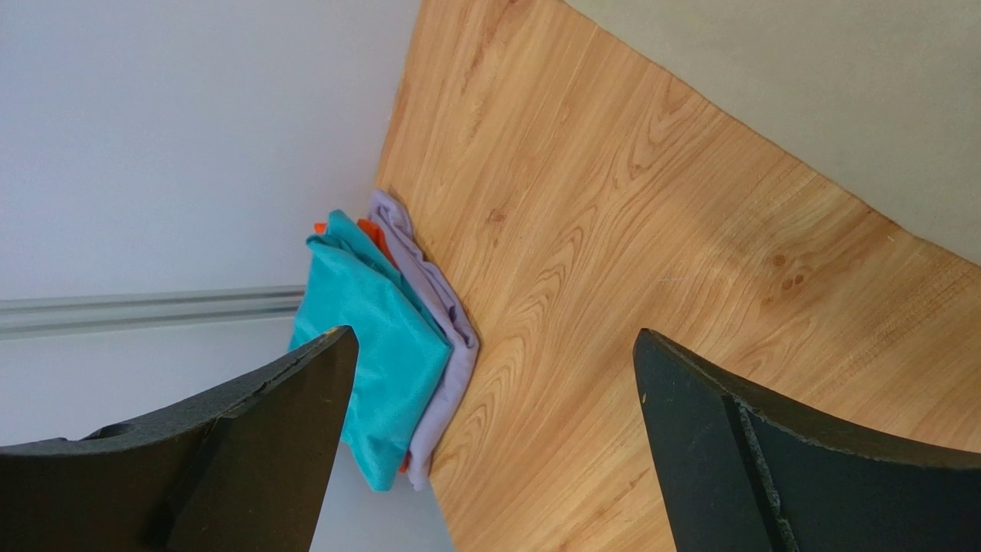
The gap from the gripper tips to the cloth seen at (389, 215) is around 15.9 inches.
